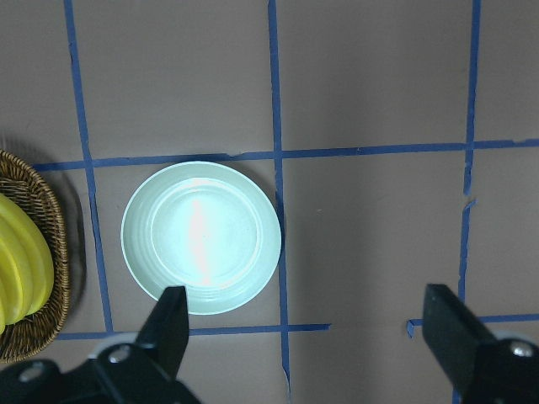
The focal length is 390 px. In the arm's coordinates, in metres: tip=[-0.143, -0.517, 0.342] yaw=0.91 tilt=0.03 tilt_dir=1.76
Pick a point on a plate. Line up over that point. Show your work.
Plate: at (200, 238)
Where the gripper would land: (285, 181)
Error right in the image ~ -0.111 m
Error up in the image ~ -0.071 m
Image right, in the arm's axes = (cos(yaw), sin(yaw)) = (cos(0.91), sin(0.91)) = (0.614, 0.790)
Image up, in the arm's axes = (-sin(yaw), cos(yaw)) = (-0.790, 0.614)
Move = error right * image right + error up * image up = -0.111 * (0.614, 0.790) + (-0.071) * (-0.790, 0.614) = (-0.012, -0.131) m
New position = tip + move = (-0.143, -0.517) + (-0.012, -0.131) = (-0.155, -0.648) m
Length of the move = sqrt((-0.012)**2 + (-0.131)**2) = 0.132 m
Already lined up (within 0.02 m)? 0.132 >= 0.02, so no
